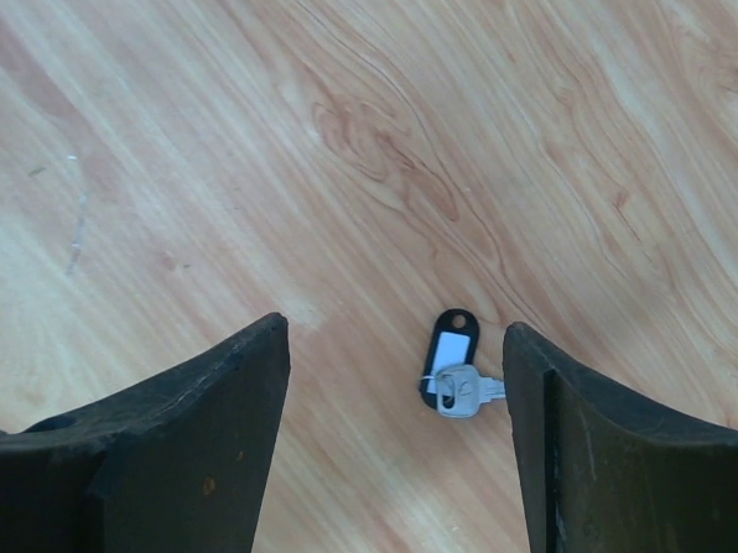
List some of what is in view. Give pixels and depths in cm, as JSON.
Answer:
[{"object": "black-tagged key", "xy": [450, 370], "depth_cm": 24.4}]

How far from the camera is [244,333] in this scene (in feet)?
0.440

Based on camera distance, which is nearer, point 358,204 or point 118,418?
point 118,418

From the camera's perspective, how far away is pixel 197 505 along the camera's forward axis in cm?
9.2

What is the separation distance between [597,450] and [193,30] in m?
0.244

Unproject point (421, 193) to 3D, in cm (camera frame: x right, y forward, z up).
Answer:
(2.5, 24.2, 3.8)

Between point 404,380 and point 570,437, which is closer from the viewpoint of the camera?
point 570,437

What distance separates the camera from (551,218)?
0.786ft

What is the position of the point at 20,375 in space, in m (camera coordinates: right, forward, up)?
(-0.161, 0.261, -0.046)

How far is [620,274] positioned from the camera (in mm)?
240

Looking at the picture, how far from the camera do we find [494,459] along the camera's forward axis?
0.823 ft

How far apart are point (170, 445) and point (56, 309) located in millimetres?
209

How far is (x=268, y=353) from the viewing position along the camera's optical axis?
0.132 m

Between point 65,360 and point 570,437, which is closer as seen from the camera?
point 570,437

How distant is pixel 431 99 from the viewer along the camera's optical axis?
0.782 ft

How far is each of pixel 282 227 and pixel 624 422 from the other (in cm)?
19.5

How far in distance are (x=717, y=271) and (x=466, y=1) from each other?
172 mm

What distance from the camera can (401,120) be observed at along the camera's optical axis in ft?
0.788
